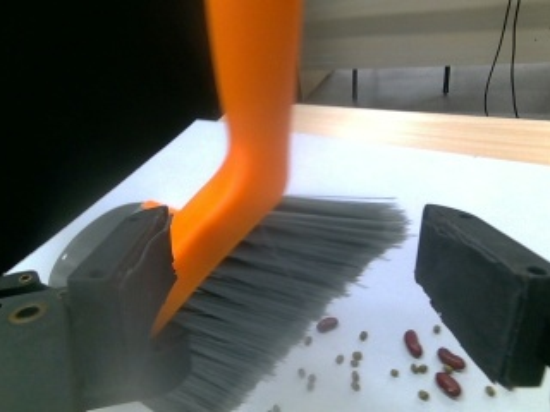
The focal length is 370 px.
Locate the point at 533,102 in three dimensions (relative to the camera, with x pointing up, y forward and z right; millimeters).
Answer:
(351, 1283, 870)

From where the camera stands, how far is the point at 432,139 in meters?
0.42

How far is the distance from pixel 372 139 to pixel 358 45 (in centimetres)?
113.4

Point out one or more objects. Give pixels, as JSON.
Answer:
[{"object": "grey bristles", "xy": [301, 275]}]

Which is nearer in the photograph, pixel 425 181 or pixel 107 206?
pixel 425 181

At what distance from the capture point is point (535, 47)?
1154 millimetres

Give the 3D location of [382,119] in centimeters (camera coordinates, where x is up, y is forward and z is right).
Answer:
(10.8, 47.1, 13.3)

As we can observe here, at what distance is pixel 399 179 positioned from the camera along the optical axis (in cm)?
35.5

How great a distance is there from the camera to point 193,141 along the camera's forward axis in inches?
20.79

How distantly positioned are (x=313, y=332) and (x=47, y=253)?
33.0 cm

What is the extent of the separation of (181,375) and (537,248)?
0.836 feet

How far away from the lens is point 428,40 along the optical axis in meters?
1.28

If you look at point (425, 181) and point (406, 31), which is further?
point (406, 31)

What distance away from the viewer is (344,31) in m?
1.41

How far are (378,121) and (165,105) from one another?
0.56 metres

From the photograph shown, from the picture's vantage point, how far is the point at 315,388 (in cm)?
23.3

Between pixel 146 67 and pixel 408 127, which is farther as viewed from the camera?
pixel 146 67

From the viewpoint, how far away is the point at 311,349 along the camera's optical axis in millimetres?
253
